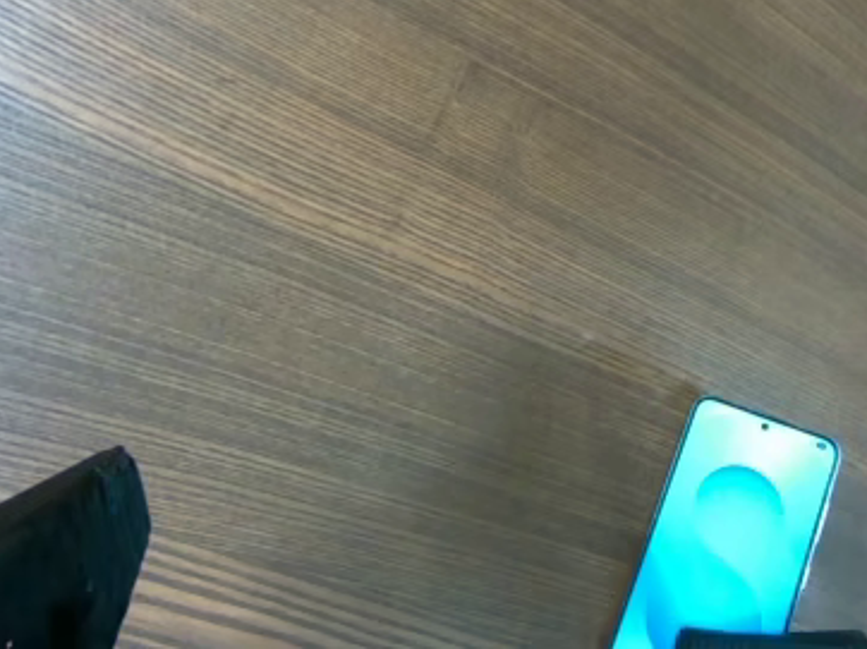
How much does the wrist need to advance for the fingertips to be even with the phone at pixel x=741, y=508 in cm?
18.8
Tell me the horizontal and vertical moves to align the end effector with the phone at pixel x=741, y=508. Give it in cm. Positive means right and down.
(9.5, 20.1)
